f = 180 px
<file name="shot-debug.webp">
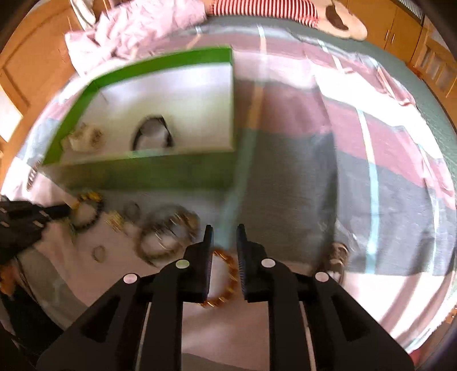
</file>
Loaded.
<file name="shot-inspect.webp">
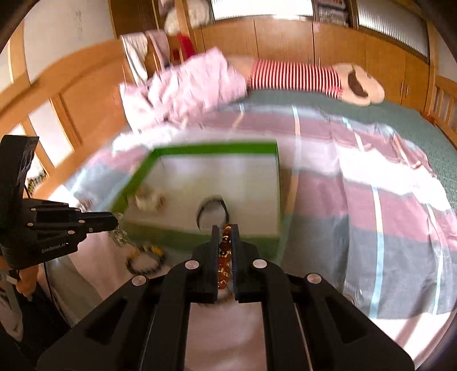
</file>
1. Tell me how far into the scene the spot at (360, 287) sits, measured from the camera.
16.8 centimeters.
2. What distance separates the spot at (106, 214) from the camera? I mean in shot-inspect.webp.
17.0 centimeters.
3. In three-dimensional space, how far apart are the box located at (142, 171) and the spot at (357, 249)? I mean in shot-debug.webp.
24.3 centimeters.
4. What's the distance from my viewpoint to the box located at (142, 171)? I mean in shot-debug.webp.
15.2 centimeters.
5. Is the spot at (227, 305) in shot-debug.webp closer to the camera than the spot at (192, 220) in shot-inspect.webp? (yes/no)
Yes.
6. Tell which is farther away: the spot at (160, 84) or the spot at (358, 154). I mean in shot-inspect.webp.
The spot at (160, 84).
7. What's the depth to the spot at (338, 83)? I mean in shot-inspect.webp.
67.4 centimeters.
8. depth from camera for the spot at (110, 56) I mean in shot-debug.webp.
36.2 centimeters.
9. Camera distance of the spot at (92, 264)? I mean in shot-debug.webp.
15.9 centimeters.
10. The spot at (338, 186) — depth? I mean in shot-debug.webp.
15.5 centimeters.
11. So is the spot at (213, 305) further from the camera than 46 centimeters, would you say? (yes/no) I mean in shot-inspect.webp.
No.
